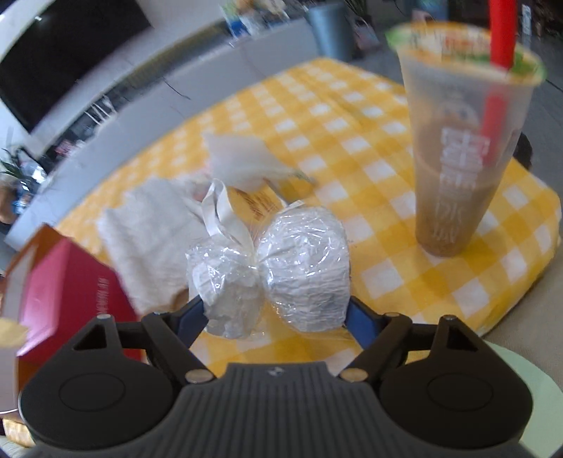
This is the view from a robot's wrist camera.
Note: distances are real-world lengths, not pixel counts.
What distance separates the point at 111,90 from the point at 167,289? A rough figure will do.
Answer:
1818 millimeters.
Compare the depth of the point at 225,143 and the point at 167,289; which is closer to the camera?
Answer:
The point at 167,289.
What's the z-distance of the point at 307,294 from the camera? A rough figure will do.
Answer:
119 millimeters.
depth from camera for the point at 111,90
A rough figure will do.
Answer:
1310 millimeters.
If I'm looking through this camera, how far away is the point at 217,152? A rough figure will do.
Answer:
302 millimeters.
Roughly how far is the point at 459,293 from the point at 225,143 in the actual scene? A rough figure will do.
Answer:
303 millimeters.
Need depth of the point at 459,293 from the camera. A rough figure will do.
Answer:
177 millimeters.
